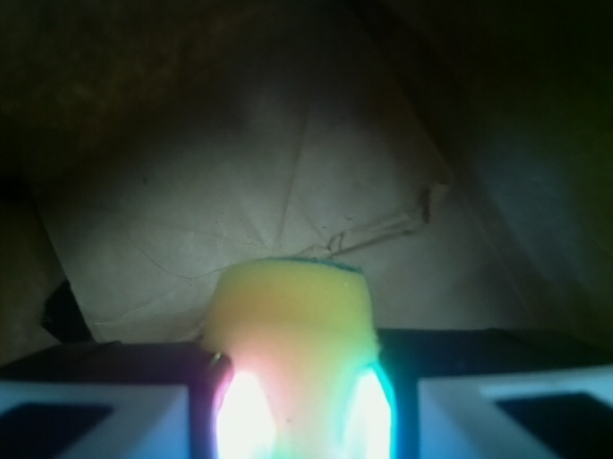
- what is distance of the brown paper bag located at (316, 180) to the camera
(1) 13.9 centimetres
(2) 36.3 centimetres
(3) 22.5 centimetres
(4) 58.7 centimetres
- (1) 13.9 centimetres
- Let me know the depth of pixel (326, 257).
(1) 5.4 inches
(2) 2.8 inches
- (1) 5.4 inches
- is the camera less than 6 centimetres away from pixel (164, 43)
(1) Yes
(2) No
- (2) No
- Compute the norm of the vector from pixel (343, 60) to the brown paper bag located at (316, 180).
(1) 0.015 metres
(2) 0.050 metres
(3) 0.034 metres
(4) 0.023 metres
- (2) 0.050 metres
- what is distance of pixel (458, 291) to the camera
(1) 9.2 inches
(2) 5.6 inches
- (2) 5.6 inches
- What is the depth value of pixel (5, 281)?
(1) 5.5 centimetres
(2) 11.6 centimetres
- (2) 11.6 centimetres
